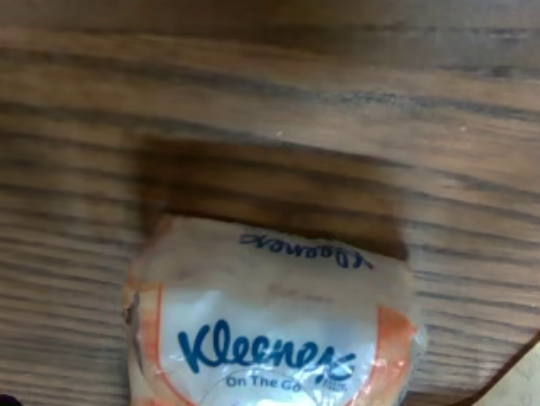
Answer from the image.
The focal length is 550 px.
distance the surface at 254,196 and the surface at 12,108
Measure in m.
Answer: Roughly 0.048 m.
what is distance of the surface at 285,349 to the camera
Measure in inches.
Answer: 3.6 in.
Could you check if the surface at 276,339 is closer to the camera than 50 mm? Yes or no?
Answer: No
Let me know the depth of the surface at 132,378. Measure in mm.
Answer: The surface at 132,378 sits about 103 mm away.
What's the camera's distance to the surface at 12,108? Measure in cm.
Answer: 10.2 cm, roughly.
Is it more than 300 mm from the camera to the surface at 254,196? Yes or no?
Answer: No
